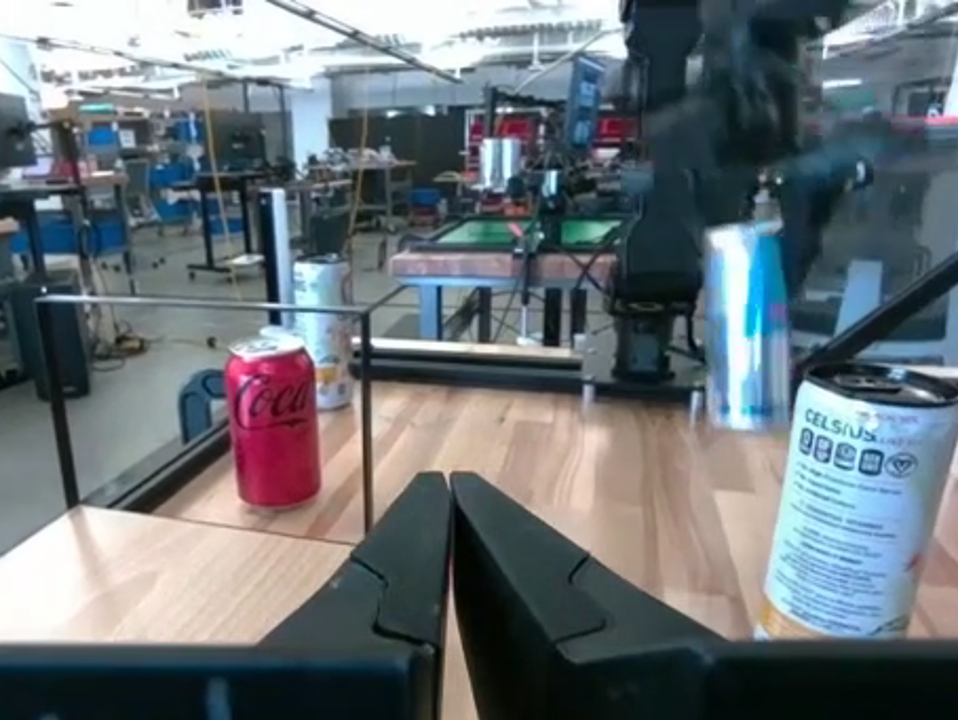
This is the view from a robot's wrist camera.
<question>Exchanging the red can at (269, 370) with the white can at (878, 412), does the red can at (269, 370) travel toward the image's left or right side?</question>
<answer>right</answer>
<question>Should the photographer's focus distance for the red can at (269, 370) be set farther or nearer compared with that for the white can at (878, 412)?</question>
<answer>farther</answer>
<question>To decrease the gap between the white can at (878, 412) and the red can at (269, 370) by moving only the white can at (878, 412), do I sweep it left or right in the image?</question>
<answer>left</answer>
